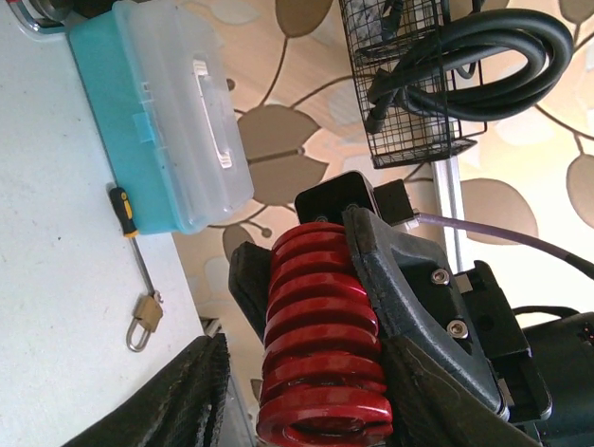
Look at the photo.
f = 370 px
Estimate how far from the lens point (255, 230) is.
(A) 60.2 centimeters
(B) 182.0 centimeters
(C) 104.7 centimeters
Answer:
A
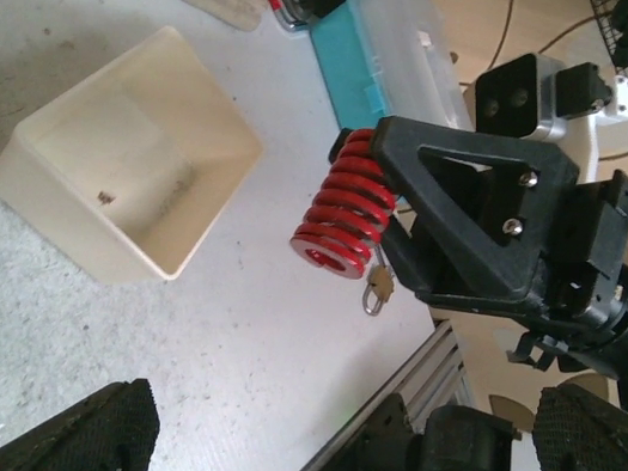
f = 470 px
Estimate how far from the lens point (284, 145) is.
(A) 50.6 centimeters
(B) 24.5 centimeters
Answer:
A
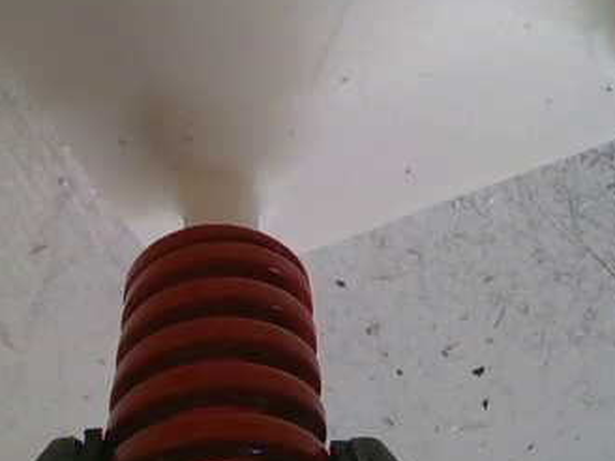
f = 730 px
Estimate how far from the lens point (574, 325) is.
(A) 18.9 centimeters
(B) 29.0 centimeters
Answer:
A
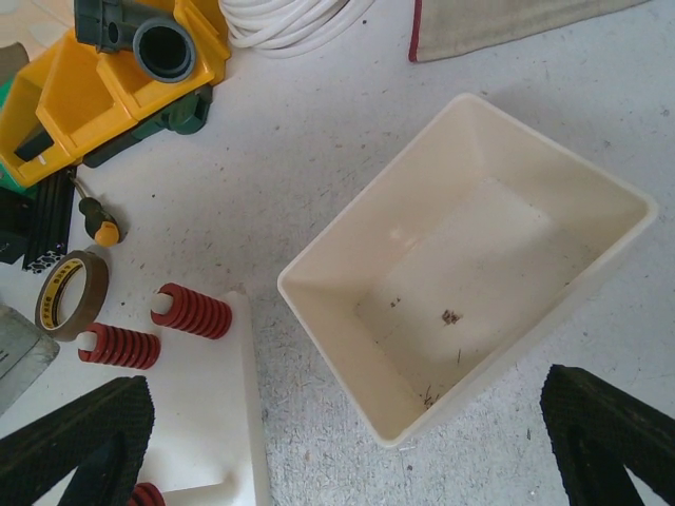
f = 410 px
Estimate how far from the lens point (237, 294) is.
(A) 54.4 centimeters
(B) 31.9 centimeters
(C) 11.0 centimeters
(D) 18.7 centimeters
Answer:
B
